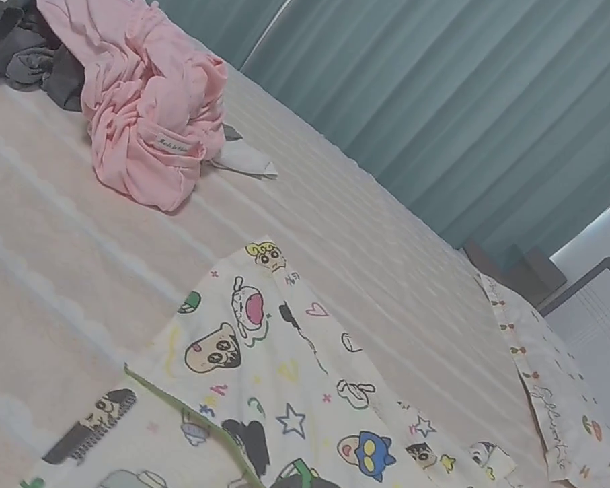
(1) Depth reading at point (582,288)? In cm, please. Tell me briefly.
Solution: 116.4 centimeters from the camera.
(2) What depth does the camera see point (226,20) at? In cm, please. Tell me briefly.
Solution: 135.6 centimeters, roughly.
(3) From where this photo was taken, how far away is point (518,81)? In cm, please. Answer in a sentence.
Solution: It's about 125.2 centimeters away.
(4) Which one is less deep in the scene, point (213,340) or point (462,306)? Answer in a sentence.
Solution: Point (213,340) is closer.
